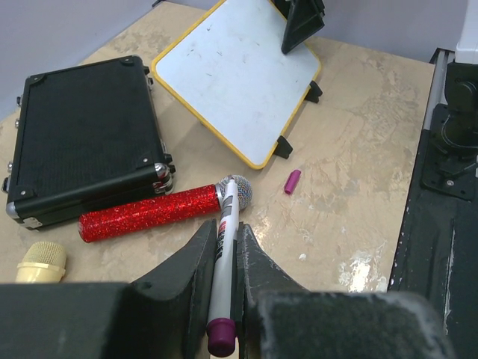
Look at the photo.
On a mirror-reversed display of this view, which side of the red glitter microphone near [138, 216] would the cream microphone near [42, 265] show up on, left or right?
Right.
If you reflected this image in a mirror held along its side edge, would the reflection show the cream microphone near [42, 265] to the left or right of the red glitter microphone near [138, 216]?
Right.
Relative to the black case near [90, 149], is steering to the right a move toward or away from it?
Away from.
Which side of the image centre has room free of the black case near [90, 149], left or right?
Right.
